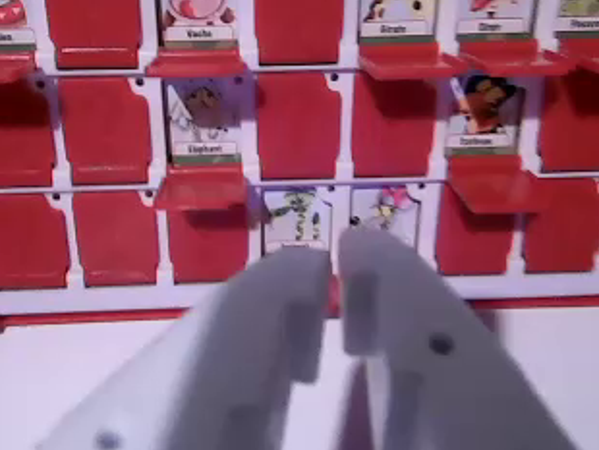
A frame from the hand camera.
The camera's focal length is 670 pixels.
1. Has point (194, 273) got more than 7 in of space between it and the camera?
yes
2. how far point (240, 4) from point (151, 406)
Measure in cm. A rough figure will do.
15 cm
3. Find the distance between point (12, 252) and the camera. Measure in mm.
229 mm
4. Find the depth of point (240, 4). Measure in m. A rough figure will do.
0.20 m
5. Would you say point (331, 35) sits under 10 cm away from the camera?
no
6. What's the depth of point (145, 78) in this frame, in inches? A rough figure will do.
8 in
